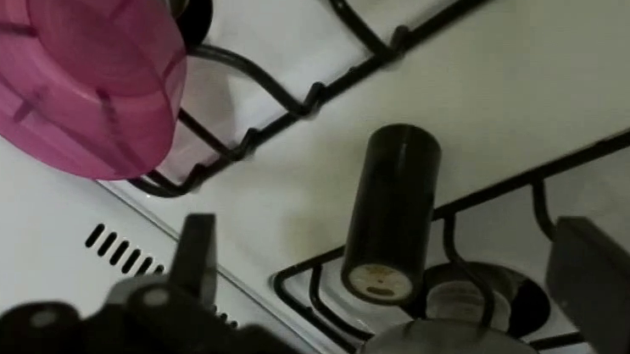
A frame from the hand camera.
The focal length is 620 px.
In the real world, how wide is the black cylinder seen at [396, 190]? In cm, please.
I'd estimate 4 centimeters.

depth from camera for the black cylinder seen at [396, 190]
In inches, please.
It's 12 inches away.

